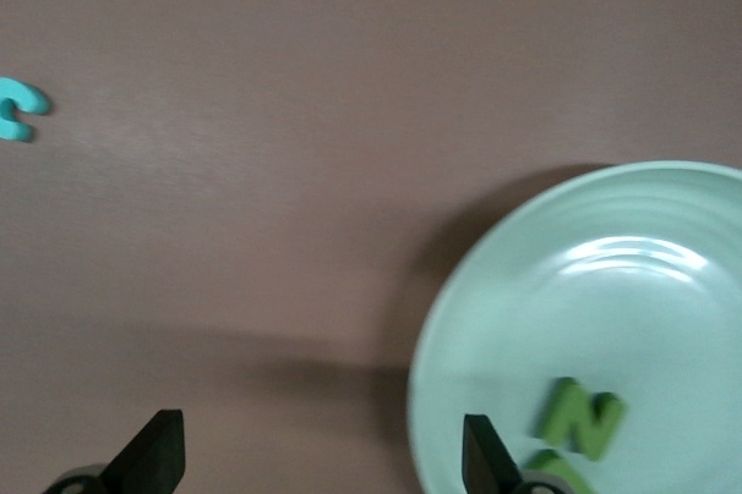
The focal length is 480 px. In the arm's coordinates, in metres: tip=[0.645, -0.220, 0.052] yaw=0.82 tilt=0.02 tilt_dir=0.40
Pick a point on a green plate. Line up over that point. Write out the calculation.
Green plate: pixel (604, 287)
Spot straight below the gripper: (329, 379)
Error right in the image ~ 0.123 m
Error up in the image ~ 0.041 m
Image right, in the arm's axes = (cos(yaw), sin(yaw)) = (cos(0.82), sin(0.82)) = (0.682, 0.731)
Image up, in the arm's axes = (-sin(yaw), cos(yaw)) = (-0.731, 0.682)
Move = error right * image right + error up * image up = 0.123 * (0.682, 0.731) + 0.041 * (-0.731, 0.682) = (0.054, 0.118) m
New position = tip + move = (0.645, -0.220) + (0.054, 0.118) = (0.699, -0.102) m
Distance to move = sqrt(0.054**2 + 0.118**2) = 0.130 m
Lined up to begin with (within 0.02 m)? 0.130 >= 0.02, so no
